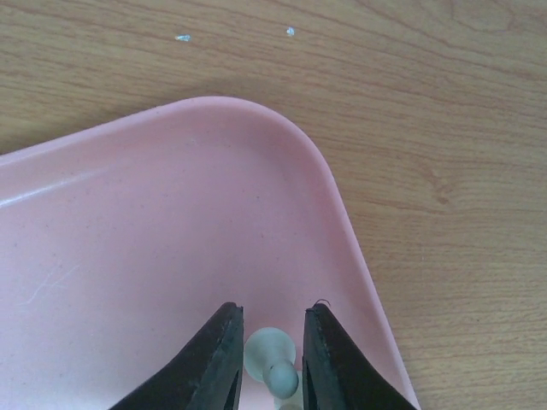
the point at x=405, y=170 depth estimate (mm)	119
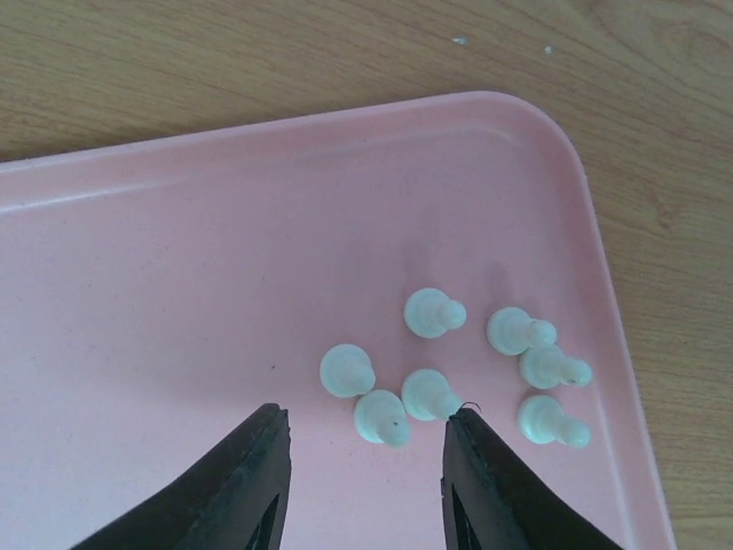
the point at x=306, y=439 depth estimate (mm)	134
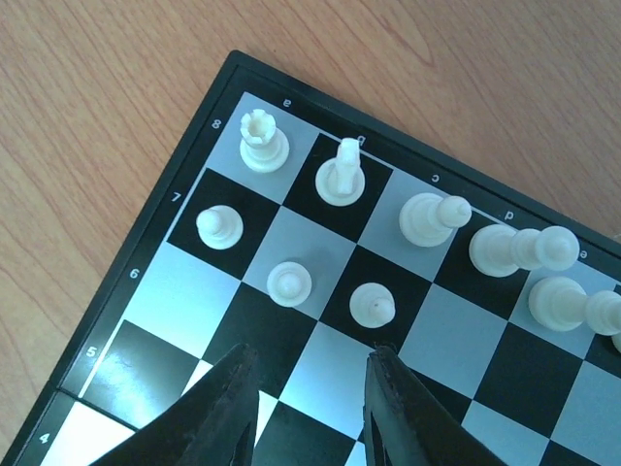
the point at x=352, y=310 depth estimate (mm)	135
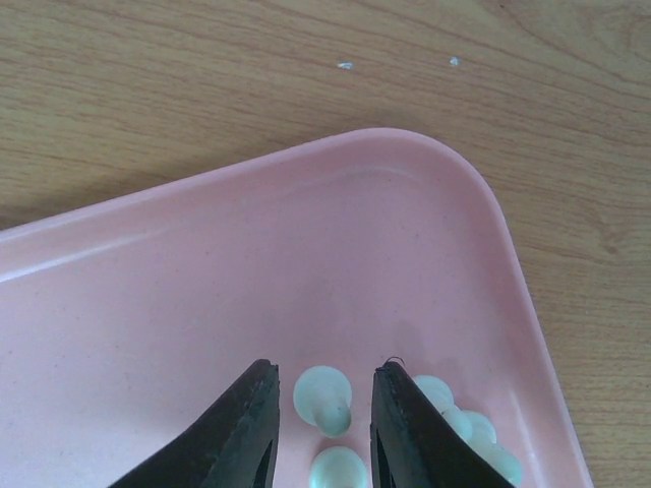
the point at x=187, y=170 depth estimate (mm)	112
